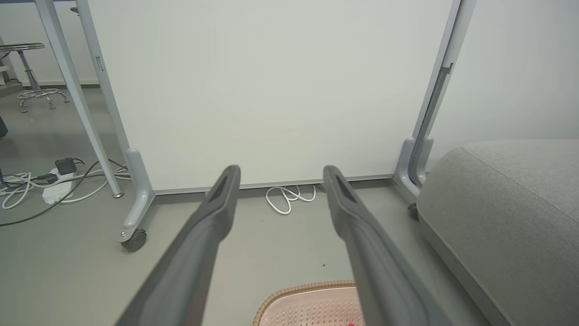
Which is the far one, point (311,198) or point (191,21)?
Point (311,198)
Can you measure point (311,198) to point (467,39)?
72.8 centimetres
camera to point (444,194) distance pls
54.6 centimetres
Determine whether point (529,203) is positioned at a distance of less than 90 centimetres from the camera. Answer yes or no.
Yes
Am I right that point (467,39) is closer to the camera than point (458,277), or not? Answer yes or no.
No
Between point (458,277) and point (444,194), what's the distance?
20.1 centimetres
